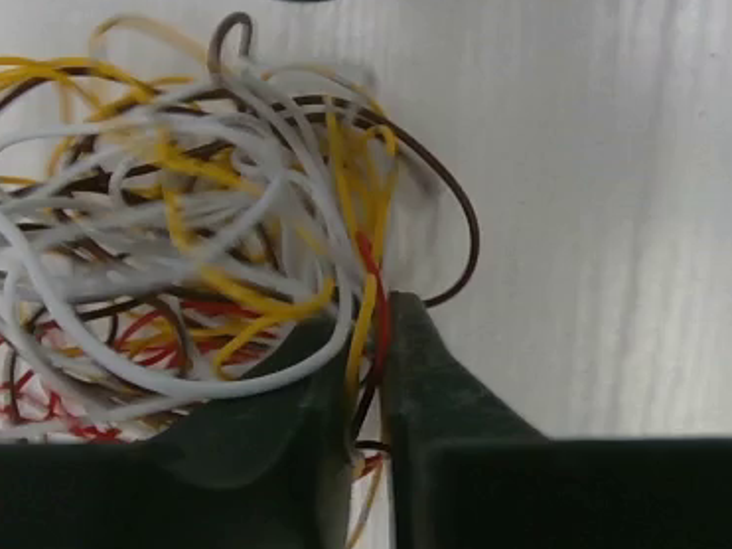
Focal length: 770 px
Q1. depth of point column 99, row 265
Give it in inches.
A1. 5.7 in

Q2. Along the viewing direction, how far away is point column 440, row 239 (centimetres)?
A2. 16.6 cm

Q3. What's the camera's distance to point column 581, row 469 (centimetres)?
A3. 3.4 cm

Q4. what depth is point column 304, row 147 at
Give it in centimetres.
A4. 14.3 cm

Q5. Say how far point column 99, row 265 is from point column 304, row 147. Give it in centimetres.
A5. 4.3 cm

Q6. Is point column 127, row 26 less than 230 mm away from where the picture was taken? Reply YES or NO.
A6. YES

